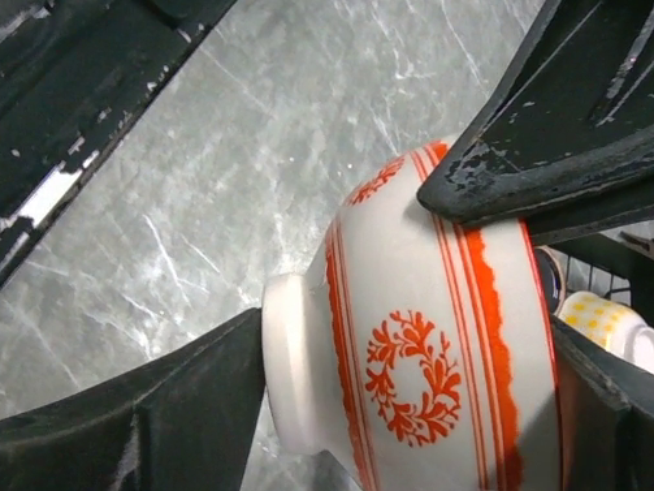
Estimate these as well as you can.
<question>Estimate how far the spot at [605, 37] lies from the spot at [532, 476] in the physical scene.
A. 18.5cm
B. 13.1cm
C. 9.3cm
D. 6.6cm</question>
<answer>C.</answer>
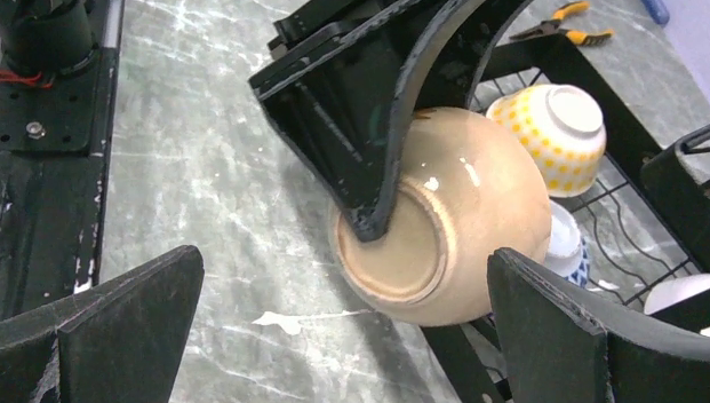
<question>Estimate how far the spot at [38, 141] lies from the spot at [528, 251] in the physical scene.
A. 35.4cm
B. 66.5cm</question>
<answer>A.</answer>
